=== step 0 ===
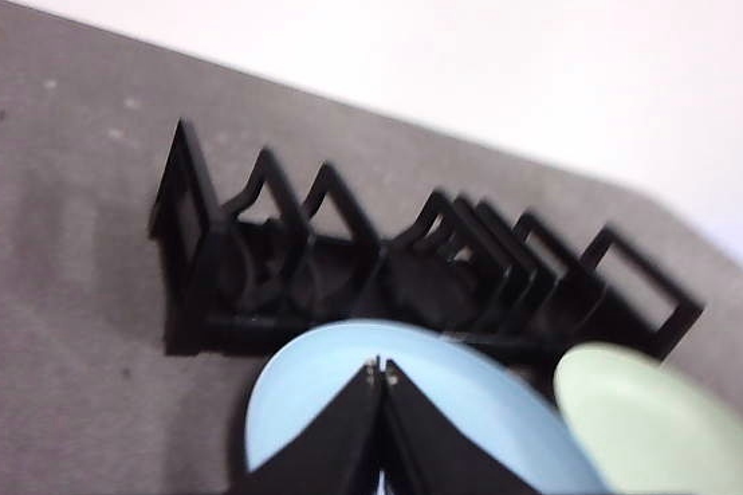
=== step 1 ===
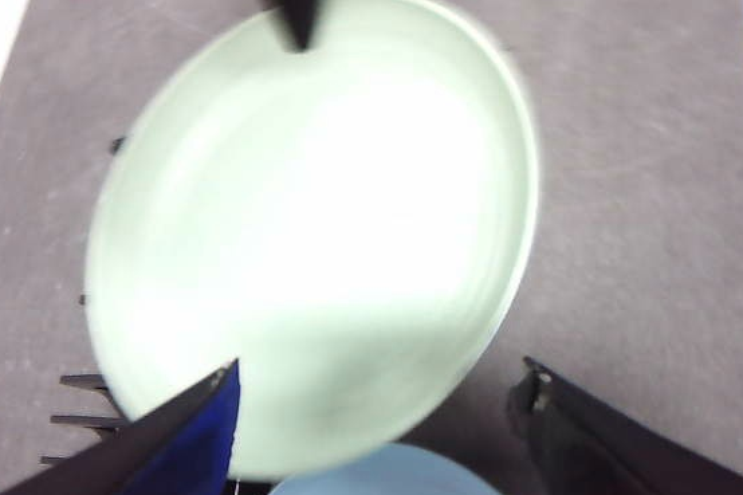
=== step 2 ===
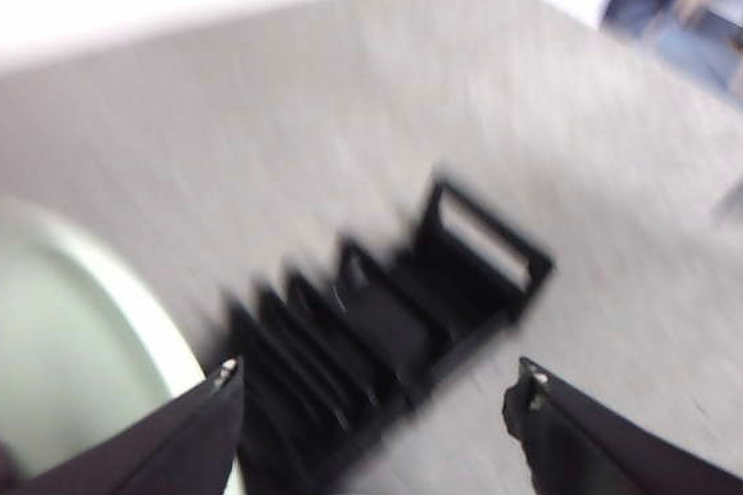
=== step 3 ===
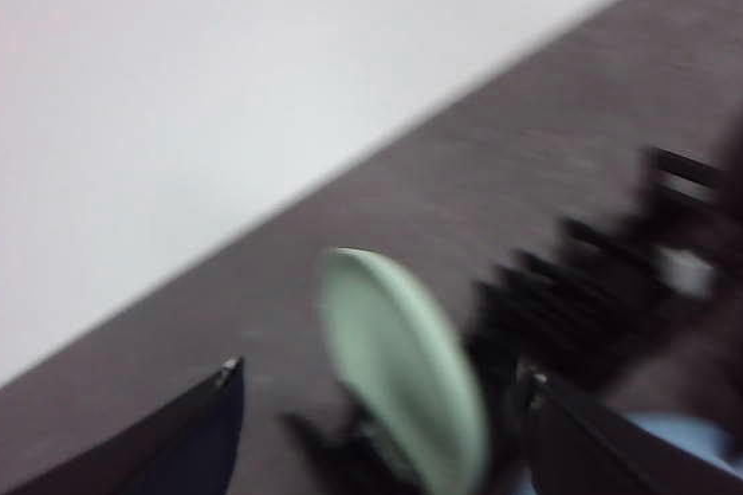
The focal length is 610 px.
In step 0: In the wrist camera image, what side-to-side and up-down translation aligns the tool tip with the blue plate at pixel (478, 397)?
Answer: 6 centimetres right / 14 centimetres down
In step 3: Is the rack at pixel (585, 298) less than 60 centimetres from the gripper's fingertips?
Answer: Yes
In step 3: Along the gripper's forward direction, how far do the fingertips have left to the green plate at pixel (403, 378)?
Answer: Roughly 29 centimetres
